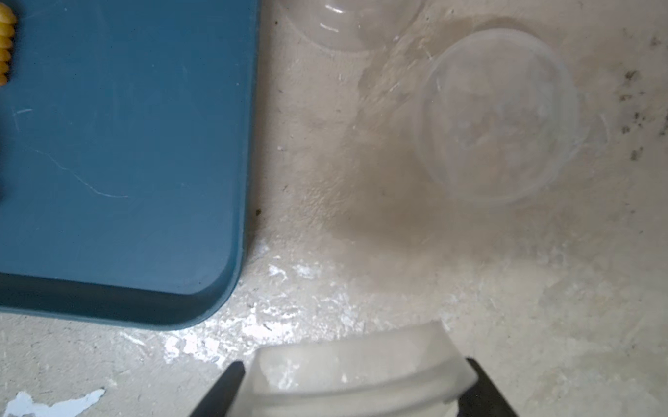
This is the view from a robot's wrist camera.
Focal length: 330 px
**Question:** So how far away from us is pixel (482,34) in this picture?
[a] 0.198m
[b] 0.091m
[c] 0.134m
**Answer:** c

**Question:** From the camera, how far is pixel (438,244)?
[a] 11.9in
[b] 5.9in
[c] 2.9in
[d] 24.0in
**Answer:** b

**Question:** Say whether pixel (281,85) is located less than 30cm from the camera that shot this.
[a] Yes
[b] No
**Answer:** a

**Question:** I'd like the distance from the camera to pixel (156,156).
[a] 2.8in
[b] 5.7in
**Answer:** b

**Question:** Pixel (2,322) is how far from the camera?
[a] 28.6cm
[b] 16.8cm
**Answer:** b

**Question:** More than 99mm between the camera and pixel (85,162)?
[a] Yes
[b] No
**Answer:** a

